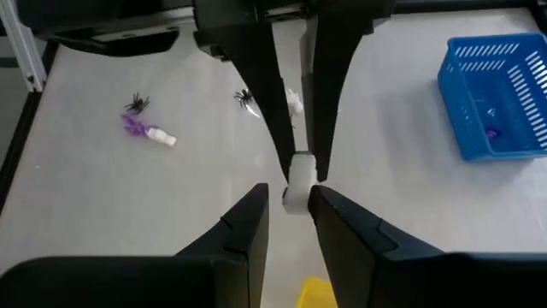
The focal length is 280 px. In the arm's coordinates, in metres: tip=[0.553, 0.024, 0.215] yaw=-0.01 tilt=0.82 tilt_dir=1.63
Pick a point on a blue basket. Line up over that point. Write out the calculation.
Blue basket: at (500, 95)
Where the gripper would land: (299, 200)
Gap right in the image ≈ 0.271 m
Gap up in the image ≈ 0.193 m
Image right, in the arm's axes = (cos(yaw), sin(yaw)) = (cos(-0.01), sin(-0.01)) = (1.000, -0.010)
Image up, in the arm's axes = (-sin(yaw), cos(yaw)) = (0.010, 1.000)
Move = gap right * image right + gap up * image up = 0.271 * (1.000, -0.010) + 0.193 * (0.010, 1.000) = (0.273, 0.190) m
Goal = tip + move = (0.553, 0.024) + (0.273, 0.190) = (0.826, 0.214) m
Length of the move = sqrt(0.273^2 + 0.190^2) = 0.333 m
Lined up before moving (within 0.02 m)? 0.333 >= 0.02, so no
